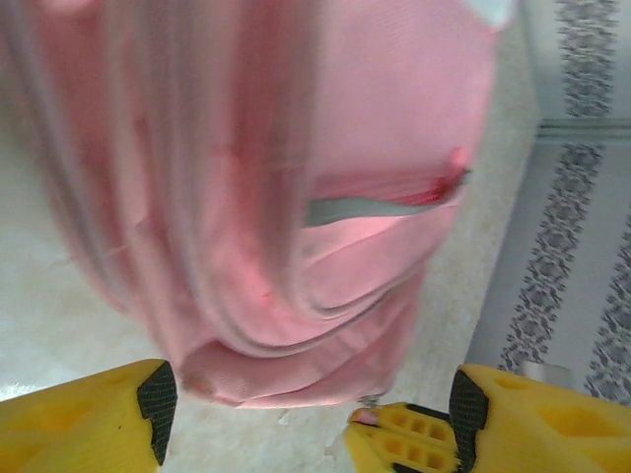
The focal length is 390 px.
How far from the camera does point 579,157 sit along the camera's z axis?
2.559 ft

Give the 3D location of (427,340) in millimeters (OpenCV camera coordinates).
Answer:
(161, 137, 527)

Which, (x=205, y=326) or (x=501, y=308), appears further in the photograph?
(x=501, y=308)

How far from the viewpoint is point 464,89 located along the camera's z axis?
232 mm

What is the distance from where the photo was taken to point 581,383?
2.134 feet

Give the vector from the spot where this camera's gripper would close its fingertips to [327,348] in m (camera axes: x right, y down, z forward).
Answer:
(0.010, 0.026, 0.120)

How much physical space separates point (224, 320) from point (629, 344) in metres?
0.757

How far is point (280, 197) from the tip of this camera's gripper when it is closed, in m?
0.060

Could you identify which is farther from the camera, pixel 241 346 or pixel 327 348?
pixel 327 348

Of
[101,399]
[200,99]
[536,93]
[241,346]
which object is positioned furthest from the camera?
[536,93]

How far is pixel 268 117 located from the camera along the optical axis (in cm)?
12.1

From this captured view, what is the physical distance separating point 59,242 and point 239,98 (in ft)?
0.373

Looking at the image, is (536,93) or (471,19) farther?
(536,93)

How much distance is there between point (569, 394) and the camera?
74mm

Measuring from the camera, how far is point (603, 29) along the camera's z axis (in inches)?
22.86

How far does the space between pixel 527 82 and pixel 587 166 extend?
0.245 m

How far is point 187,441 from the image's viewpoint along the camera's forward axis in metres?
0.247

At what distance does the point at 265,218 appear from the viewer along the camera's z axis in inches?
5.25

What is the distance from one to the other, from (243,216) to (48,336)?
0.117 meters

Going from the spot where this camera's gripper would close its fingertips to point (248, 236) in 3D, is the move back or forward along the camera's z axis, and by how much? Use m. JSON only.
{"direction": "forward", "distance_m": 0.044}

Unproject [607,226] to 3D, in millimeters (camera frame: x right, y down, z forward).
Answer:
(554, -25, 710)

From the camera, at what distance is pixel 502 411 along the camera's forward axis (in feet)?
0.229

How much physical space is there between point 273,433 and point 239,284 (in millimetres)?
219

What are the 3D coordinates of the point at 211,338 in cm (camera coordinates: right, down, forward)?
(-4.0, 4.0, 15.7)

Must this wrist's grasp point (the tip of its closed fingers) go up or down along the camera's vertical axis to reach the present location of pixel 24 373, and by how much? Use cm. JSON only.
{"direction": "down", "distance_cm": 2.5}

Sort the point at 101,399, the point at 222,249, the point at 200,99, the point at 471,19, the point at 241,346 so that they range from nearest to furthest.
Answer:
the point at 101,399
the point at 200,99
the point at 222,249
the point at 241,346
the point at 471,19

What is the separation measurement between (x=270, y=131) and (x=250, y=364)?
0.101m
